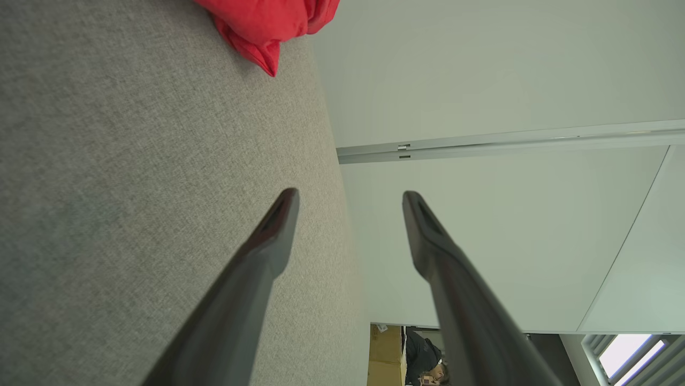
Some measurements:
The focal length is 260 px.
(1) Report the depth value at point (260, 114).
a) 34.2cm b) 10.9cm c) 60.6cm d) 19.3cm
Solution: d
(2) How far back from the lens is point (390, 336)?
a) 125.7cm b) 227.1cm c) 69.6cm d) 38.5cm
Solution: a
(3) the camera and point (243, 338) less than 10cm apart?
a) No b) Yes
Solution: b
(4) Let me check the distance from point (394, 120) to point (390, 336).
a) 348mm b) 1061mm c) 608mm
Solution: b
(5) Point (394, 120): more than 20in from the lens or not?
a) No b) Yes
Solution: b
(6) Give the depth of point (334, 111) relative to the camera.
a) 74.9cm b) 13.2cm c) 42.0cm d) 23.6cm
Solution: a
